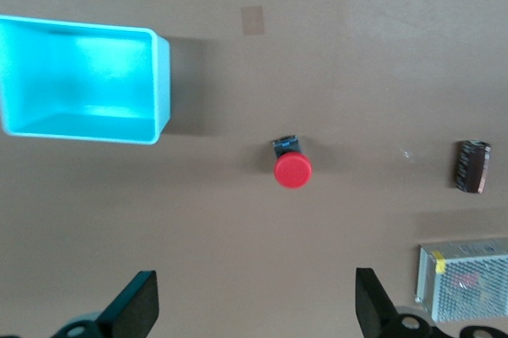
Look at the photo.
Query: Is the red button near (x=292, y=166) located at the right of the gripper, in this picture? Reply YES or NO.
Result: YES
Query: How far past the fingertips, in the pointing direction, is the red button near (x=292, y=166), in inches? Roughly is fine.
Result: 7 in
